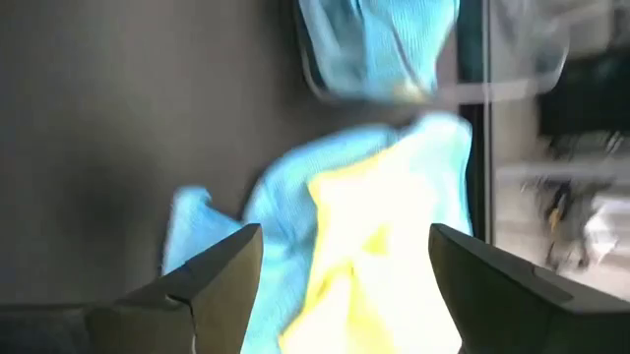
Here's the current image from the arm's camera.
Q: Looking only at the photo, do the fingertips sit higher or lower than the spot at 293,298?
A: higher
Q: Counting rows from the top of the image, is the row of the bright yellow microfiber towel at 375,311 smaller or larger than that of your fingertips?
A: larger
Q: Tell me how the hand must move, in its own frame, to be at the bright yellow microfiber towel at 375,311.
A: 31 mm to the right, 112 mm down, 82 mm forward
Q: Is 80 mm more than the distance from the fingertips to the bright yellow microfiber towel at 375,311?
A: no
